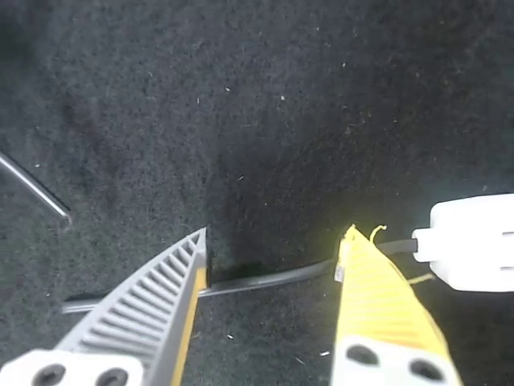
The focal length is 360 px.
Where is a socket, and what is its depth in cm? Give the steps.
Pixel: (474, 242)
Edges: (463, 199), (463, 290)
Size in pixels = 290 - 199 = 91 px
Physical size ≈ 3.1 cm
Depth = focal length * physical size / size in pixels = 360 * 3.1 / 91 = 12.3 cm
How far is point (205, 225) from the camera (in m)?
0.138
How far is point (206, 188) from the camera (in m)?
0.136
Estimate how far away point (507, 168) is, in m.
0.135
